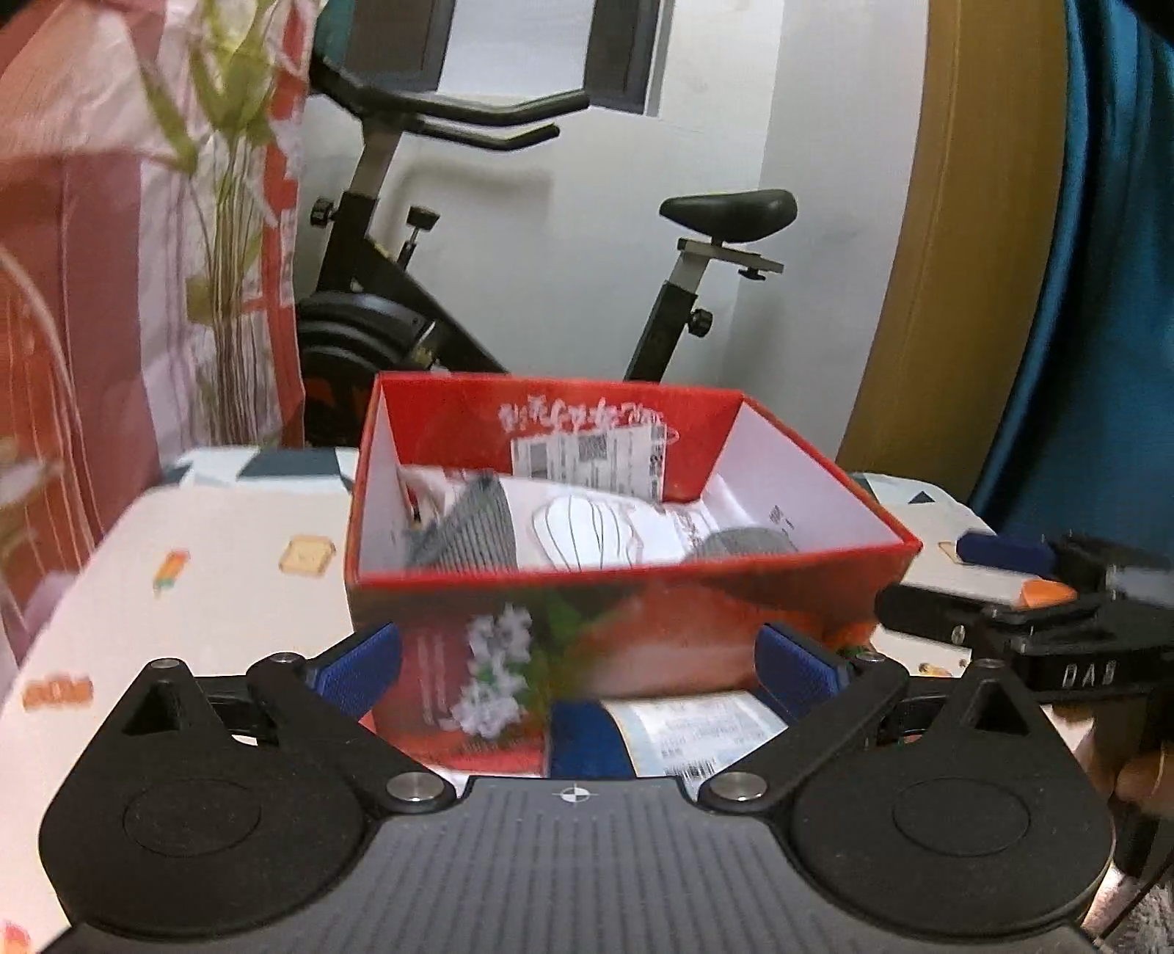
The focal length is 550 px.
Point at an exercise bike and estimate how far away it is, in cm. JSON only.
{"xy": [368, 319], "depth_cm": 85.7}
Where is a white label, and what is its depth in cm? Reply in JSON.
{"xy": [621, 459], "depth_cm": 45.6}
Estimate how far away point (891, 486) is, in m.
0.67
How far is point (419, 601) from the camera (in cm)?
20.4
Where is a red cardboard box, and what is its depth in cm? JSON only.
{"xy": [633, 630], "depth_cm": 24.2}
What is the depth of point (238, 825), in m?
0.04
